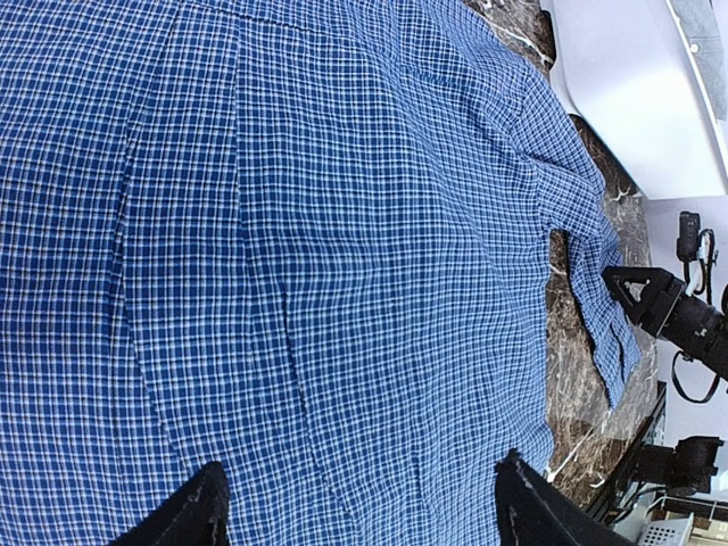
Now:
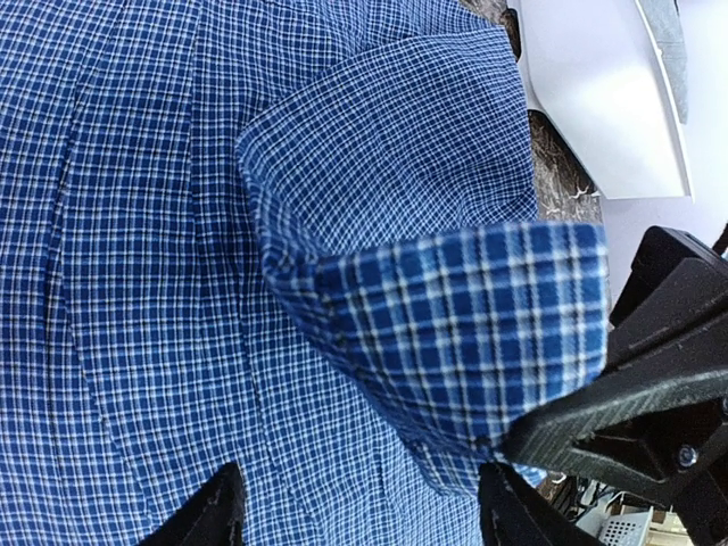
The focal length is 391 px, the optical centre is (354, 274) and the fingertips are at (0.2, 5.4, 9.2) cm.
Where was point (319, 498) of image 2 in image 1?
[358, 497]
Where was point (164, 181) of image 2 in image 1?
[215, 209]
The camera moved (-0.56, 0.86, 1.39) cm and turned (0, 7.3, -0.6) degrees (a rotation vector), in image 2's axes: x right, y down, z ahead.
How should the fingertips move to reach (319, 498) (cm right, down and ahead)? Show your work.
In image 1: (358, 497)
Lens distortion: too large to triangulate
Estimated depth ~ 18.3 cm
Right of the camera ~ -1.8 cm
Down from the camera ~ 11.9 cm
From the fingertips = (right, down, depth) - fingertips = (-1.8, 11.9, 18.3) - (0.2, 5.4, 9.2) = (-2.0, 6.5, 9.1) cm
Would closing now pinch that exact spot? no
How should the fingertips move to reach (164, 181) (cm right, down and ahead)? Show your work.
In image 1: (215, 209)
Lens distortion: too large to triangulate
Estimated depth ~ 14.7 cm
Right of the camera ~ -7.9 cm
Down from the camera ~ -3.9 cm
From the fingertips = (right, down, depth) - fingertips = (-7.9, -3.9, 14.7) - (0.2, 5.4, 9.2) = (-8.1, -9.3, 5.5) cm
Would closing now pinch that exact spot? no
